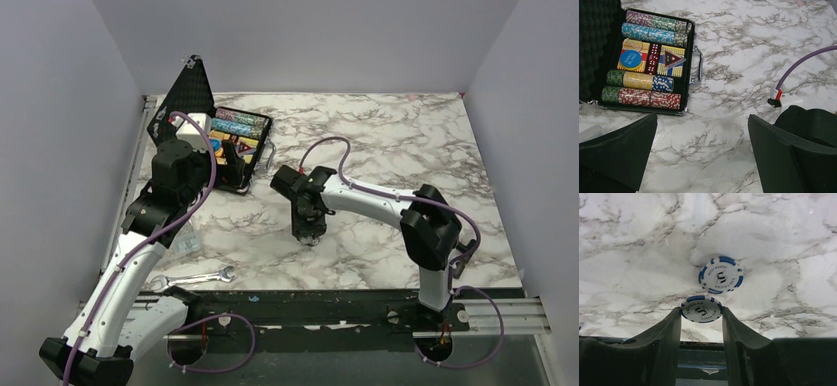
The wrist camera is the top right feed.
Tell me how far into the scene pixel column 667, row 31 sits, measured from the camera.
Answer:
Pixel column 667, row 31 appears at a camera distance of 43.9 cm.
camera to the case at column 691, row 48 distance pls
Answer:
Seen from the camera, the case at column 691, row 48 lies at a depth of 45.4 cm.
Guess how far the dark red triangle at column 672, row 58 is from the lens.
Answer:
Measured from the camera, the dark red triangle at column 672, row 58 is 42.7 cm away.
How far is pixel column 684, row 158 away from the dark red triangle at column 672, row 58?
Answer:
The 3D distance between pixel column 684, row 158 and the dark red triangle at column 672, row 58 comes to 26.2 cm.
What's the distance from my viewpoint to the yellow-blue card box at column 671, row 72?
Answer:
Measured from the camera, the yellow-blue card box at column 671, row 72 is 42.4 cm away.
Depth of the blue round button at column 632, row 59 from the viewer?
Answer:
The blue round button at column 632, row 59 appears at a camera distance of 40.0 cm.
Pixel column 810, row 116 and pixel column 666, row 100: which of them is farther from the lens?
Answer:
When pixel column 810, row 116 and pixel column 666, row 100 are compared by camera distance, the farther is pixel column 666, row 100.
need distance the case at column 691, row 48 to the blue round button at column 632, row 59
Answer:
A straight line from the case at column 691, row 48 to the blue round button at column 632, row 59 would be 15.8 cm long.
